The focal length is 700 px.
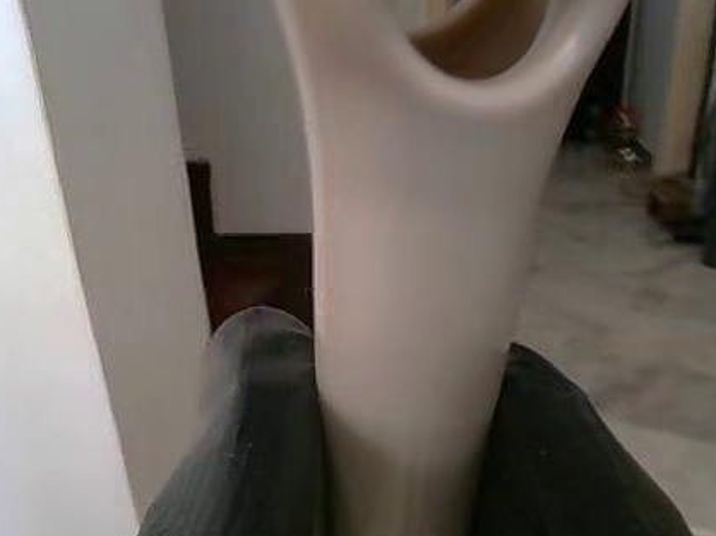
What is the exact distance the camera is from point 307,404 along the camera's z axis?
70 millimetres

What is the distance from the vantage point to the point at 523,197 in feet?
0.204

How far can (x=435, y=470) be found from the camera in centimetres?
7.3

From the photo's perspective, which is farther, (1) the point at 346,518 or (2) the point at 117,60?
(2) the point at 117,60

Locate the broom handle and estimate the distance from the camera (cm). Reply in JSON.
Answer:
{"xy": [429, 333], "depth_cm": 6.4}

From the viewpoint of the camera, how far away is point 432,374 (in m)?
0.066

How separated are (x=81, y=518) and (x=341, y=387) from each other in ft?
1.550

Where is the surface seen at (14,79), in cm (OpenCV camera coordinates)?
(-16.6, -9.1, 33.7)

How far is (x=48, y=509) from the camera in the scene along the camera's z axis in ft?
1.550

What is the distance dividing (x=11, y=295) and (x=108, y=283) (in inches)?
2.21

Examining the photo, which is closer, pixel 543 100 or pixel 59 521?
pixel 543 100

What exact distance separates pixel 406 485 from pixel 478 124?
0.039 meters

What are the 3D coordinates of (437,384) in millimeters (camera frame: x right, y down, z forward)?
(8, 11, 67)

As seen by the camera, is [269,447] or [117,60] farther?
[117,60]

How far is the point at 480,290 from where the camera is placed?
0.064m

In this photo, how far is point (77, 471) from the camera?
448mm

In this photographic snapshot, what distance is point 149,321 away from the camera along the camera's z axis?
0.445 m

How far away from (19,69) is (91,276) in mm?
113
